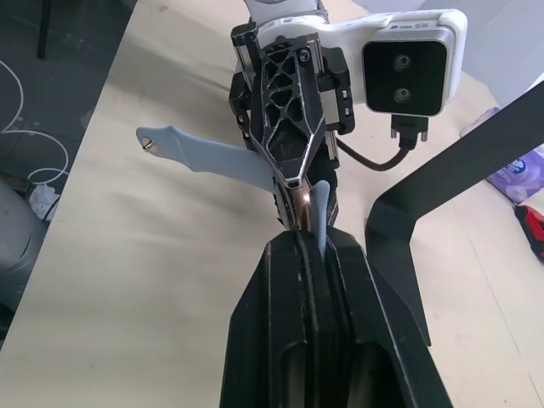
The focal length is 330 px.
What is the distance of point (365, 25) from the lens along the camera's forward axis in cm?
16.3

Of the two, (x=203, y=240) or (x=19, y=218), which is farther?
(x=19, y=218)

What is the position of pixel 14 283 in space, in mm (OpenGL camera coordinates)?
(-281, -87, -364)

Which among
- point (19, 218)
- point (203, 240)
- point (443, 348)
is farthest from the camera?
point (19, 218)

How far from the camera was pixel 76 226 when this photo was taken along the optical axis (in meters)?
0.172

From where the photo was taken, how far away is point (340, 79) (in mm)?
155

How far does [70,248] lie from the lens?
0.165 metres

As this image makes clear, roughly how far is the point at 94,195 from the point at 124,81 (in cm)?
10.2

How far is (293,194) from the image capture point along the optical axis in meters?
0.102

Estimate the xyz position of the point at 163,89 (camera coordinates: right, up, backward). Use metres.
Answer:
(-0.083, 0.088, -0.257)

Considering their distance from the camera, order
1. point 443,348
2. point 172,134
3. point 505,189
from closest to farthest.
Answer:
point 172,134, point 443,348, point 505,189

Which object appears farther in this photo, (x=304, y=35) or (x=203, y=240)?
(x=203, y=240)

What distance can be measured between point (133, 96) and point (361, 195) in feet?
0.688

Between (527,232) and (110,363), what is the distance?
0.539 m

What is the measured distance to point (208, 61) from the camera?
304mm

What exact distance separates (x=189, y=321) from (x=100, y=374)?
4.5 centimetres

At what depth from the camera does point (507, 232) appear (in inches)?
17.45

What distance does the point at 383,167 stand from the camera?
0.836 feet

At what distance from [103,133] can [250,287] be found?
0.180 m

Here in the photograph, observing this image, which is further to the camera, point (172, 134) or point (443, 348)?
point (443, 348)

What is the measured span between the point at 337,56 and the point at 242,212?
0.116 m

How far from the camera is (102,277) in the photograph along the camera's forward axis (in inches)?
6.49

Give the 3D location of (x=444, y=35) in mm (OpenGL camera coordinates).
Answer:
(75, 73, -144)
